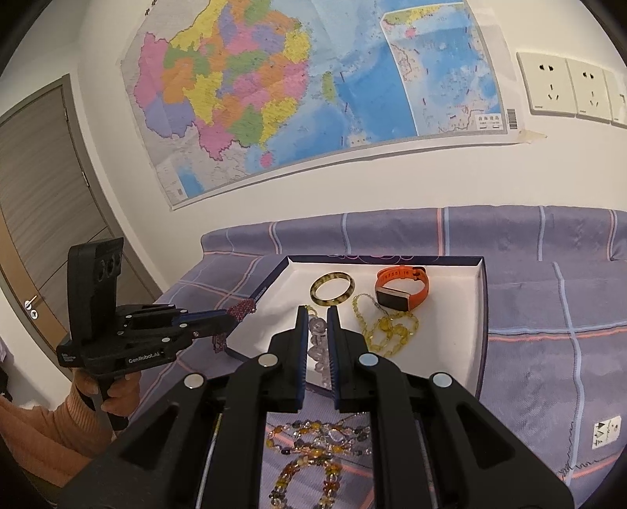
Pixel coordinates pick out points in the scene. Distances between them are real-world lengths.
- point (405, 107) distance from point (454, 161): 104 millimeters
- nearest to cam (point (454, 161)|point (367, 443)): point (367, 443)
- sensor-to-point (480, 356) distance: 161 millimeters
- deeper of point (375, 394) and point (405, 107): point (405, 107)
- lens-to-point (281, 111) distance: 356 millimeters
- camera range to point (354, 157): 356 millimeters
